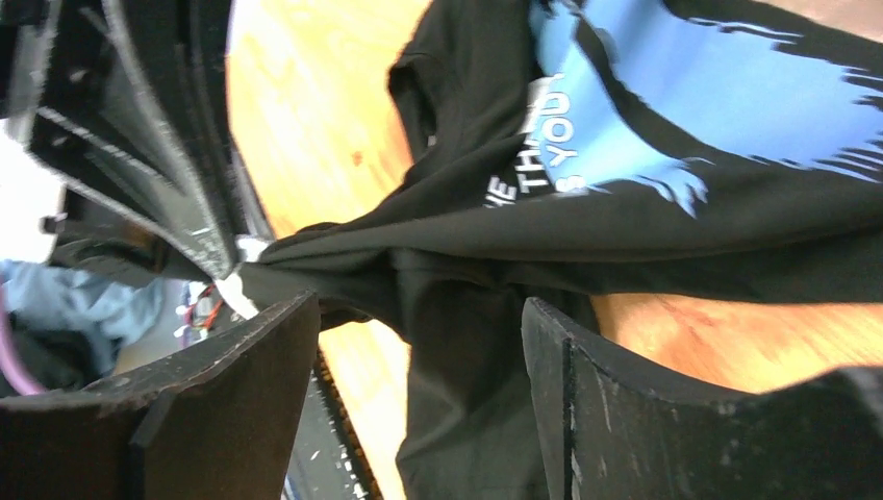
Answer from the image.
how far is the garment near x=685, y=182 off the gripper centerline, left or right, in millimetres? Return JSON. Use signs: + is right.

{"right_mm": 99}

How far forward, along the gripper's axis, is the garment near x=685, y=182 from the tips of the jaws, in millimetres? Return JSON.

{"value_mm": 44}

